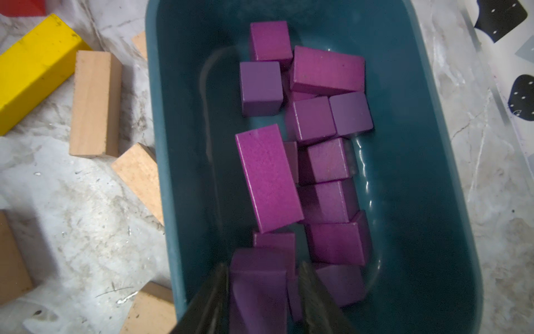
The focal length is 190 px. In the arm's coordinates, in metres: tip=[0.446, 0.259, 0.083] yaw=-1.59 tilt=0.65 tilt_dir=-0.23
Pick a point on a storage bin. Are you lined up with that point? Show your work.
Storage bin: at (419, 174)
Going straight down, the gripper lands at: (264, 272)
Offset right in the image: about 0.111 m
Offset up in the image: about 0.052 m
Image right, in the arm's axes = (cos(yaw), sin(yaw)) = (cos(-1.59), sin(-1.59)) = (-0.019, -1.000)
Image up, in the arm's axes = (-sin(yaw), cos(yaw)) = (1.000, -0.019)
Move = offset right * image right + offset up * image up = 0.111 * (-0.019, -1.000) + 0.052 * (1.000, -0.019) = (0.050, -0.112) m
New position = tip + move = (0.446, 0.259) + (0.050, -0.112) = (0.496, 0.147) m
Length of the move = sqrt(0.050^2 + (-0.112)^2) = 0.123 m
Lined up (within 0.02 m)? 0.123 >= 0.02, so no
